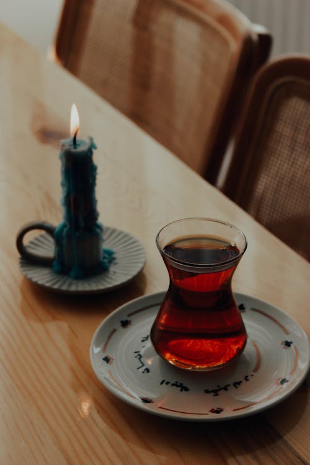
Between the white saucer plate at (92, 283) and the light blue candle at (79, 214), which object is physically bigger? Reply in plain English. It's the light blue candle.
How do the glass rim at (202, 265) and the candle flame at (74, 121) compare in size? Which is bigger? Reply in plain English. bigger is the glass rim
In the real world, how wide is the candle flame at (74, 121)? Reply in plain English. 0.7 centimeters wide.
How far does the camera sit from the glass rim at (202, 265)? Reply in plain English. Its depth is about 67.6 centimeters.
